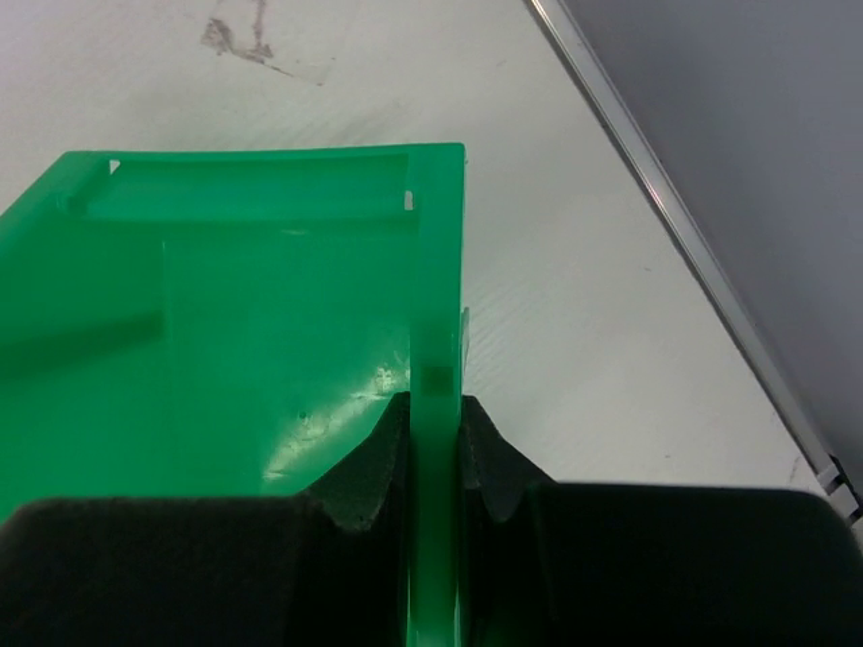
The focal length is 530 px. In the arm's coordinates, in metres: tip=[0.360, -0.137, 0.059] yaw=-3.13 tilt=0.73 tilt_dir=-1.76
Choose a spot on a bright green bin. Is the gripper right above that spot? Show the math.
Bright green bin: pixel (217, 316)
Where the gripper would land: (408, 347)
Offset right in the picture ≈ -0.072 m
Offset up in the picture ≈ 0.016 m
Picture right, in the arm's axes = (cos(yaw), sin(yaw)) = (cos(-3.13), sin(-3.13)) = (-1.000, -0.012)
Picture up, in the arm's axes = (-sin(yaw), cos(yaw)) = (0.012, -1.000)
Move = offset right · picture right + offset up · picture up = -0.072 · (-1.000, -0.012) + 0.016 · (0.012, -1.000) = (0.072, -0.015) m
Target = tip + move = (0.360, -0.137) + (0.072, -0.015) = (0.432, -0.152) m
Distance to move = √(0.072² + (-0.015)²) = 0.074 m
Lined up (within 0.02 m)? 0.074 ≥ 0.02, so no
